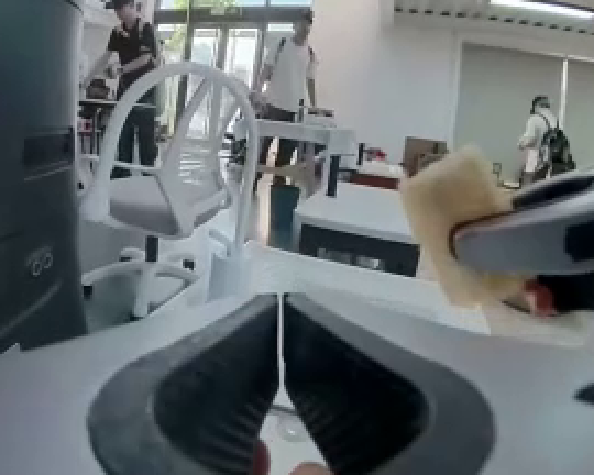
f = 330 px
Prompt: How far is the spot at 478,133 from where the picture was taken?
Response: 4.36 m

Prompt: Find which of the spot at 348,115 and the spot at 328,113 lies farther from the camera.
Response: the spot at 348,115

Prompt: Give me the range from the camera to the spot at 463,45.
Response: 4.02 m

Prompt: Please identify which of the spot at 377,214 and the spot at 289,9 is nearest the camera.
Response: the spot at 377,214

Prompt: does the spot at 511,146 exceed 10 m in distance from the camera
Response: no

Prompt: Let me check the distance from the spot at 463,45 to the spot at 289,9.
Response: 2.85 m

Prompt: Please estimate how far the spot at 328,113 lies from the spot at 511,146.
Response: 3.29 m

